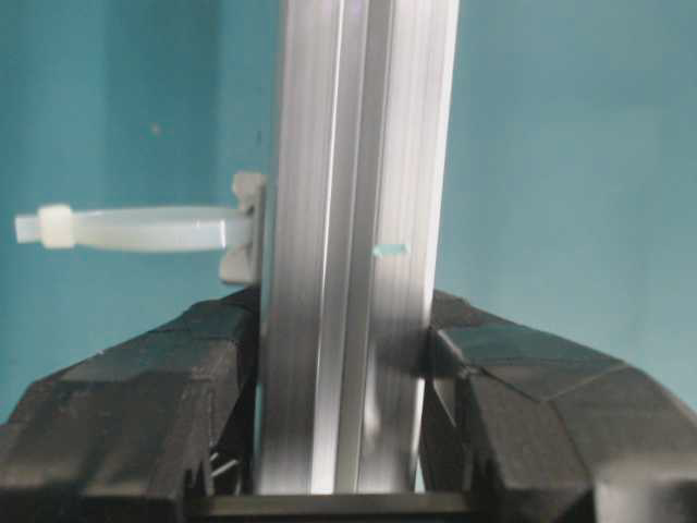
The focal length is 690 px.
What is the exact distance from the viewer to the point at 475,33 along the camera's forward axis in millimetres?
325

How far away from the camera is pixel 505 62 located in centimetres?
32.8

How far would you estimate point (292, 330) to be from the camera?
0.117m

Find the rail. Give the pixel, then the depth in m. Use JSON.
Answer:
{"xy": [354, 274], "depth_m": 0.117}

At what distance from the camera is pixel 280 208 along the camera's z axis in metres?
0.114

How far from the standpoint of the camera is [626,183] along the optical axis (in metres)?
0.334

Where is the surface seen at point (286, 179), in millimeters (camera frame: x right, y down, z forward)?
(-8, -13, 114)

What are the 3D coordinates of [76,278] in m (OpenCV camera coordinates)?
(-0.123, 0.010, 0.329)

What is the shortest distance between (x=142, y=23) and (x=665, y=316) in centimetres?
28.9

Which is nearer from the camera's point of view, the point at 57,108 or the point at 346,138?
the point at 346,138

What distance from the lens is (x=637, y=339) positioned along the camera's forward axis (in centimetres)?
34.4

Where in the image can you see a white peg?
[143, 228]

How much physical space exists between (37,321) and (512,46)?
0.261m

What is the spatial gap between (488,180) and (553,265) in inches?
2.10

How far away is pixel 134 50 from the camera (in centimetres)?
32.2

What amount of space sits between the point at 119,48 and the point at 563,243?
23.1cm

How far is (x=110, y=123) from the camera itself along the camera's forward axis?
32.5 centimetres

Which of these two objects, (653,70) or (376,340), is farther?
(653,70)
